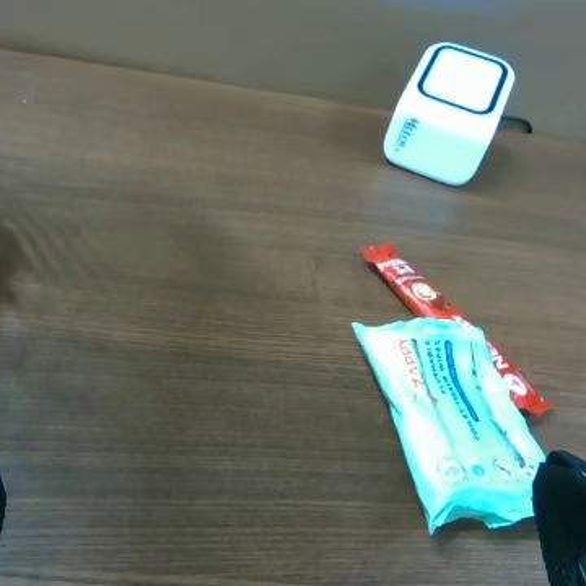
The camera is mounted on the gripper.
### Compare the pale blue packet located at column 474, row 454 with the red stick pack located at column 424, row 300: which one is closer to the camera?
The pale blue packet

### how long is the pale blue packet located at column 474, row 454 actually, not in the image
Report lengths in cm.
11.7 cm

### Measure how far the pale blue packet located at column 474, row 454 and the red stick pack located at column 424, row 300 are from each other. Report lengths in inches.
4.8 in

